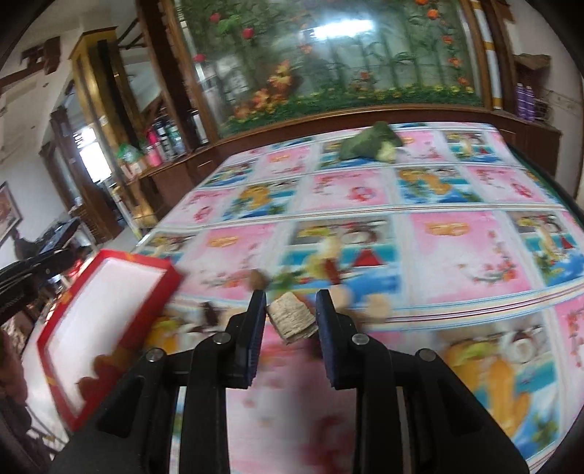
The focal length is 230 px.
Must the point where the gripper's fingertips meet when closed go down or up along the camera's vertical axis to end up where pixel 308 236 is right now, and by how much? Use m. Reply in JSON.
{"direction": "up", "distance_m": 0.042}

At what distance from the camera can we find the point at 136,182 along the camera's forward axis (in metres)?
1.538

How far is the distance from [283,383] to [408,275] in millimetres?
136

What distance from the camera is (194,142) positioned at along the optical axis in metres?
1.443

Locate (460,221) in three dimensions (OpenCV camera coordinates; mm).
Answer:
(197, -22, 203)

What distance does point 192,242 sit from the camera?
13.00 inches

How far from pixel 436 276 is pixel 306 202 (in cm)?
21.0

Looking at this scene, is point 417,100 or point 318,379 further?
point 417,100

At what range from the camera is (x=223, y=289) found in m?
0.231

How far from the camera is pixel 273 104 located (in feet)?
3.813

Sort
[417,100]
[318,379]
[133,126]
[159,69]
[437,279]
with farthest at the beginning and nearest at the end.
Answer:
1. [133,126]
2. [159,69]
3. [417,100]
4. [437,279]
5. [318,379]

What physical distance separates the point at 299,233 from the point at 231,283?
99 millimetres

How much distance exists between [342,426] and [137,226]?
2.575 metres

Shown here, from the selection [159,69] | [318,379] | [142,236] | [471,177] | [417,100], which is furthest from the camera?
[142,236]

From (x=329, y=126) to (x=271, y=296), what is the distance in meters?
1.148

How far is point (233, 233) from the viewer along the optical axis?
1.031 feet

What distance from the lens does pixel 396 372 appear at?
62 mm

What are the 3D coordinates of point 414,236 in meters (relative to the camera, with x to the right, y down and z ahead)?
(0.131, -0.004, 0.210)

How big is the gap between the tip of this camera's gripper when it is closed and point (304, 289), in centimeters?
7.5

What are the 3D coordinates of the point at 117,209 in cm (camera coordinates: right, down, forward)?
(-299.9, -53.5, 305.1)

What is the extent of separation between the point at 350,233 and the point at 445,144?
1.130ft

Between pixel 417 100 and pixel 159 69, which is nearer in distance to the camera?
pixel 417 100

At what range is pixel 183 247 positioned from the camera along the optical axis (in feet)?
1.081

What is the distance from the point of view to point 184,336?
0.191 metres

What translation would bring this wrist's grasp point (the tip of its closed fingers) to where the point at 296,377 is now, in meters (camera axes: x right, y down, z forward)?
(0.004, 0.061, 0.009)

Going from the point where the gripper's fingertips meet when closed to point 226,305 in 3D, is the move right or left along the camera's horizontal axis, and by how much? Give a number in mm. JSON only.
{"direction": "left", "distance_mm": 63}

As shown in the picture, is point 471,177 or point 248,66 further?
point 248,66
